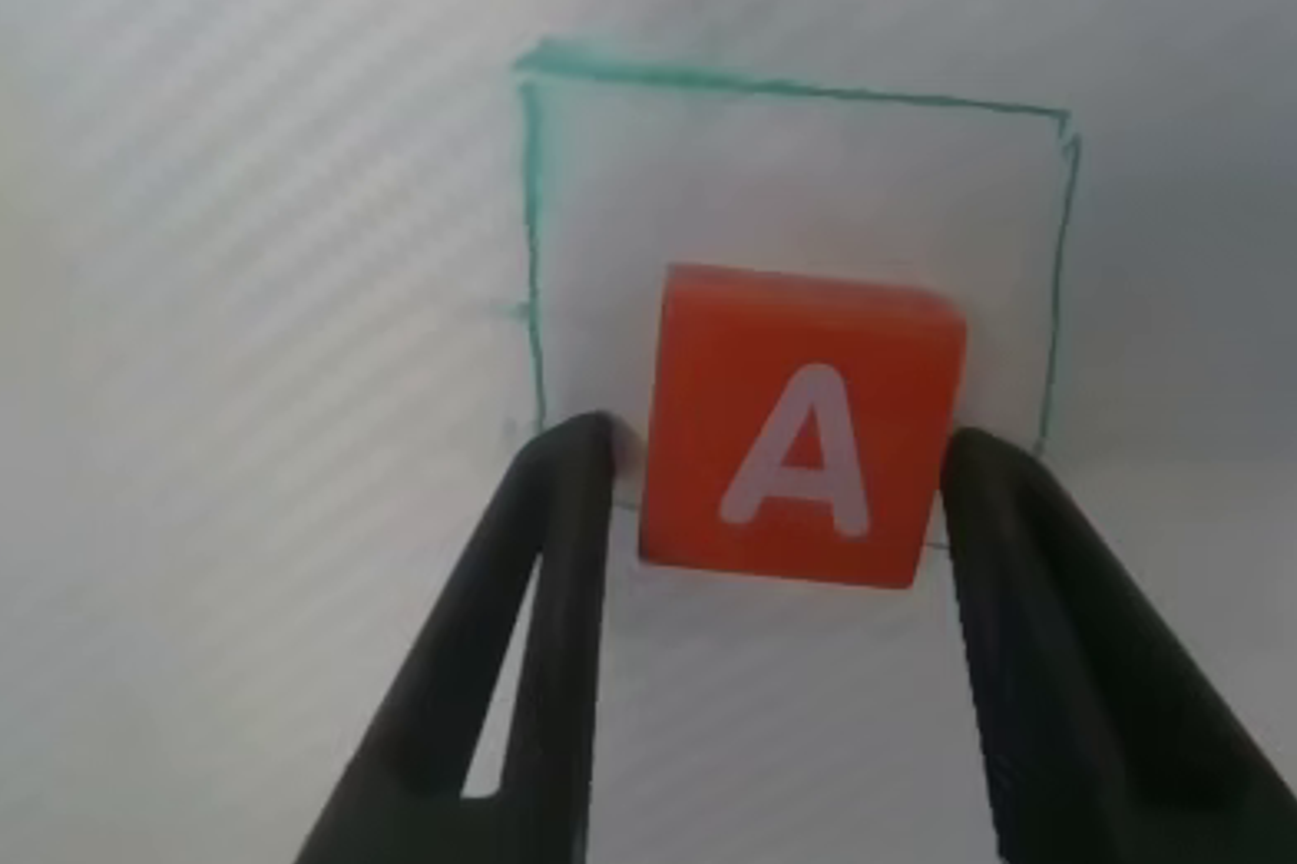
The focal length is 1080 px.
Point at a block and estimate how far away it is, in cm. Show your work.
Pixel: (808, 365)
Endpoints: (653, 411), (943, 442)
Apparent span = √((943 − 653)² + (442 − 411)²) = 292 px
Actual span ≈ 2.9 cm
Distance = focal length × actual span / apparent span = 1080 × 2.9 / 292 = 10.7 cm
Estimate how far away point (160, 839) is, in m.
0.148
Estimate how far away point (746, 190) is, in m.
0.112
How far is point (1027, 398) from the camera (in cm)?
12.1
